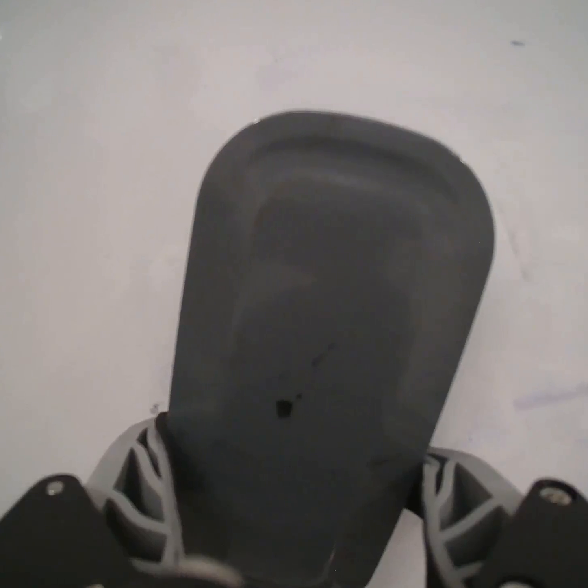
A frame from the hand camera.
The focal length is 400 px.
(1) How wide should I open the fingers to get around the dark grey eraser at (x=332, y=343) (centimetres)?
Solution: ~6.5 centimetres
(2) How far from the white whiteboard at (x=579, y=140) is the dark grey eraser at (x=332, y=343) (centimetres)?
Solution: ~7.1 centimetres
